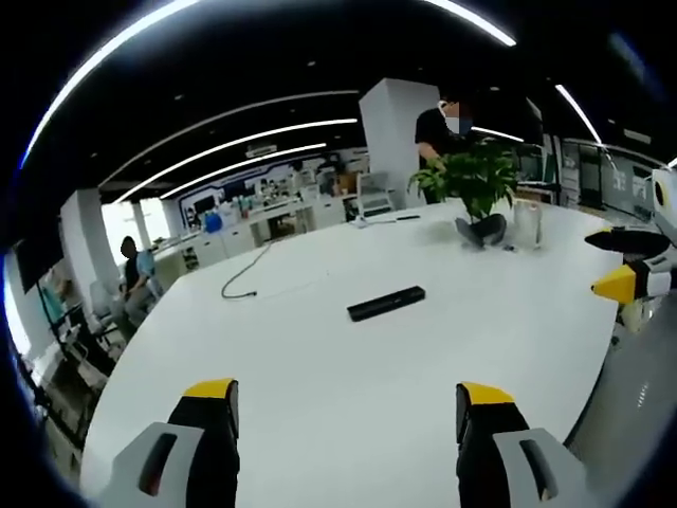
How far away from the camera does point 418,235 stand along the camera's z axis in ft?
2.518

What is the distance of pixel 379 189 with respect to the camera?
2830 millimetres

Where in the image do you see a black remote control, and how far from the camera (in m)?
(386, 303), 0.410 m

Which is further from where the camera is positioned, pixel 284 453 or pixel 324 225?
pixel 324 225

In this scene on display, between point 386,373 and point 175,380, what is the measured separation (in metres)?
0.388

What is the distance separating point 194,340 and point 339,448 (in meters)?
0.418

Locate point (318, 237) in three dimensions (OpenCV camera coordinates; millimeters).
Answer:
(-143, -158, 1003)

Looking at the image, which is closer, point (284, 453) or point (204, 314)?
point (284, 453)

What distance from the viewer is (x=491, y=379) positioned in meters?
0.216

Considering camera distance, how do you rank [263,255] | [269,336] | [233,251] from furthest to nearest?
[233,251], [263,255], [269,336]

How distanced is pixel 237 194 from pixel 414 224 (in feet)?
16.021

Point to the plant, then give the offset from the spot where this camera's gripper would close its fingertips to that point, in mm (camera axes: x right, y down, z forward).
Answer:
(471, 180), offset (367, -328, 439)

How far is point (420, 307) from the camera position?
1.283ft

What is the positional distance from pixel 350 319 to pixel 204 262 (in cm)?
256.2

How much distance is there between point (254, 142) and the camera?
4.349 meters

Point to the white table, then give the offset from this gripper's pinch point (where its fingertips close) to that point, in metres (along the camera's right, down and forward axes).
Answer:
(317, 360), offset (-0.047, 0.083, 0.196)

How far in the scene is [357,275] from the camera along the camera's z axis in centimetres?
56.3

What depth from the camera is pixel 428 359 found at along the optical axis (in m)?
0.279

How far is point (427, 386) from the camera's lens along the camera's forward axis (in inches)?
9.37

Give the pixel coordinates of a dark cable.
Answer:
(235, 296)

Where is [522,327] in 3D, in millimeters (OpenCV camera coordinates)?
(274, 88, 273)
